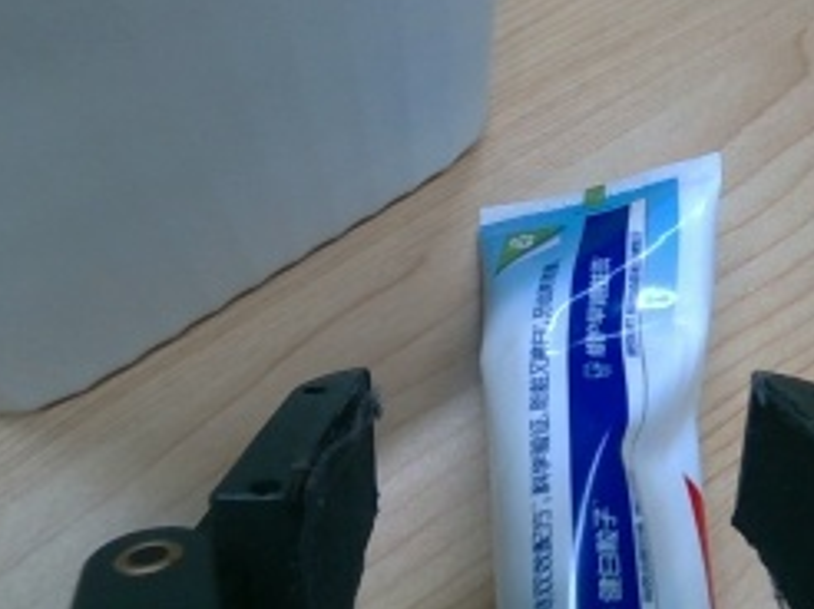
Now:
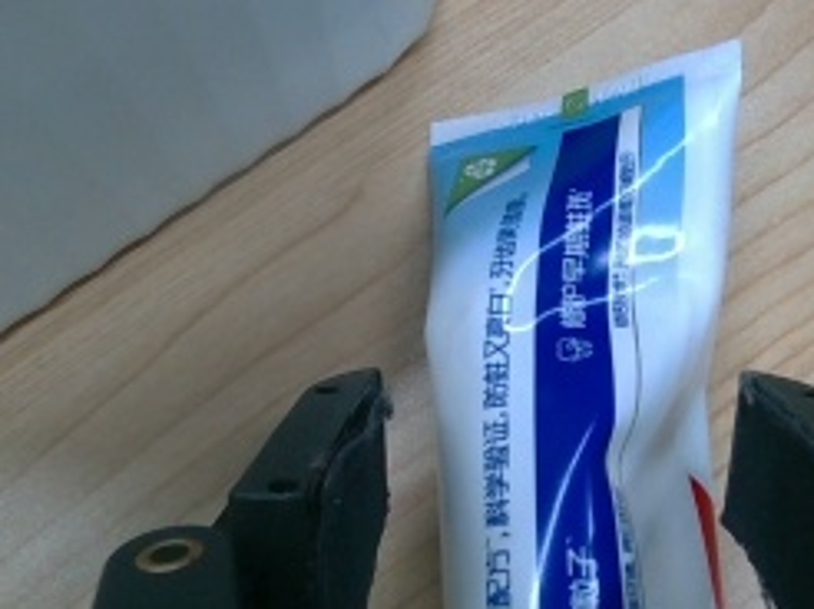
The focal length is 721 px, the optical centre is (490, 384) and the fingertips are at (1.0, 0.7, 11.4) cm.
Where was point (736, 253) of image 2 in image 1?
[719, 313]
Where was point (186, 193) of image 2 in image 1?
[287, 255]
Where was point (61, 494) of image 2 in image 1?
[178, 485]
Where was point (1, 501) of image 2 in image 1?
[131, 488]
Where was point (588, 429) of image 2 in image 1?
[609, 426]
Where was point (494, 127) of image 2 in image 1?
[531, 212]
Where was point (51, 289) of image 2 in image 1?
[180, 324]
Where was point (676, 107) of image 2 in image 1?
[672, 200]
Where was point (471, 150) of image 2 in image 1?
[514, 228]
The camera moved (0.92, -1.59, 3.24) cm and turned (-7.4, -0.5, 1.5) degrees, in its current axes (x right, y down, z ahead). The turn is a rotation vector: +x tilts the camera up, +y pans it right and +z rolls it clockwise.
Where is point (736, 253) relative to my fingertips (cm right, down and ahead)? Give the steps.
Same point in image 1: (719, 313)
Lens distortion: small
With the camera's turn undone = (719, 313) rotated by (7.4, 0.5, -1.5) degrees = (728, 211)
Disparity in y = 211 − 253 = -42 px
Pixels from centre = 211 − 384 = -173 px
Depth = (focal length × move down − pixels from centre × move ahead) ÷ disparity = (721 × (-1.59) − (-173) × 3.24) ÷ (-42) = (-1146.39 − (-560.52)) ÷ (-42) = -585.87 ÷ (-42) = 13.9 cm
Right of the camera = (x − centre x) × depth ÷ focal length = (736 − 490) × 13.9 ÷ 721 = 4.7 cm
Down from the camera = (y − centre y) × depth ÷ focal length = (253 − 384) × 13.9 ÷ 721 = -2.5 cm
From the fingertips = (right, down, depth) − fingertips = (4.7, -2.5, 13.9) − (1.0, 0.7, 11.4) = (3.7, -3.2, 2.5) cm
Between the fingers? no
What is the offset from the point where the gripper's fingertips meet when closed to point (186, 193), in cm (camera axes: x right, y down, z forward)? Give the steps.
Same point in image 1: (287, 255)
Lens distortion: small
With the camera's turn undone = (287, 255) rotated by (7.4, 0.5, -1.5) degrees = (283, 162)
Disparity in x = 283 − 186 = 97 px
Pixels from centre = 283 − 490 = -207 px
Depth = (focal length × move right − pixels from centre × move ahead) ÷ disparity = (721 × 0.92 − (-207) × 3.24) ÷ 97 = (663.32 − (-670.68)) ÷ 97 = 1334 ÷ 97 = 13.8 cm
Right of the camera = (x − centre x) × depth ÷ focal length = (186 − 490) × 13.8 ÷ 721 = -5.8 cm
Down from the camera = (y − centre y) × depth ÷ focal length = (193 − 384) × 13.8 ÷ 721 = -3.7 cm
From the fingertips = (right, down, depth) − fingertips = (-5.8, -3.7, 13.8) − (1.0, 0.7, 11.4) = (-6.8, -4.4, 2.4) cm
Between the fingers? no
